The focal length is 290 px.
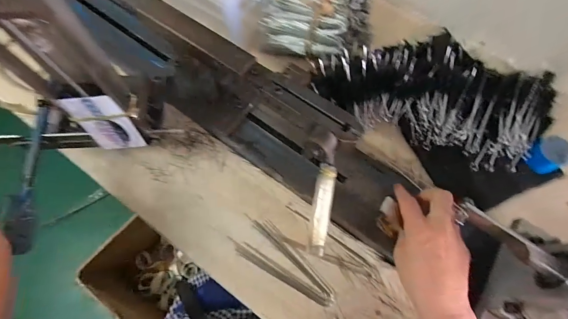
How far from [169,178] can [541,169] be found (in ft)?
1.856

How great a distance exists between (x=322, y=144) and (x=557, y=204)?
1.466ft

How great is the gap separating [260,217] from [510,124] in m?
0.392

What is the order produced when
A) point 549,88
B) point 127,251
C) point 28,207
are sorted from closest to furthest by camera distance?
1. point 28,207
2. point 549,88
3. point 127,251

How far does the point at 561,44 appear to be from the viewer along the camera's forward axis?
522 mm

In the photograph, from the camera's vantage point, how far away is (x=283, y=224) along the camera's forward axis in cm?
41.9

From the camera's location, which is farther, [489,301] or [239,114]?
[239,114]

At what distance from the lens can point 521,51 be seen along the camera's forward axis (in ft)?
1.891

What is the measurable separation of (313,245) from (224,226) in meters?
0.165

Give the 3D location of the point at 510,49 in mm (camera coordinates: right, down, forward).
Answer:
(459, -222, 584)

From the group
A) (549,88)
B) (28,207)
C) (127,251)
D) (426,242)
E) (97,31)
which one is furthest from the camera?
(127,251)

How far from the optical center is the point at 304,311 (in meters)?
0.380

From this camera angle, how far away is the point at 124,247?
3.019 ft

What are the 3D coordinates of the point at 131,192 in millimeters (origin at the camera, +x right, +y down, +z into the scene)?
(-223, 49, 421)

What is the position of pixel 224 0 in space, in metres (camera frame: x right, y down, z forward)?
(-0.088, -0.238, 0.430)

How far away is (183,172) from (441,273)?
35.9 centimetres

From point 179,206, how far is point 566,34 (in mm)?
713

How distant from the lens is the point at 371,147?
1.524ft

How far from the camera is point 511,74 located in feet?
1.293

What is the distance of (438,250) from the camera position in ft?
0.989

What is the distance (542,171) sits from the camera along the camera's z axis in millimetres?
443

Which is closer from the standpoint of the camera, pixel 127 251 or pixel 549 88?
pixel 549 88

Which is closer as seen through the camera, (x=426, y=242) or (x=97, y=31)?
(x=426, y=242)
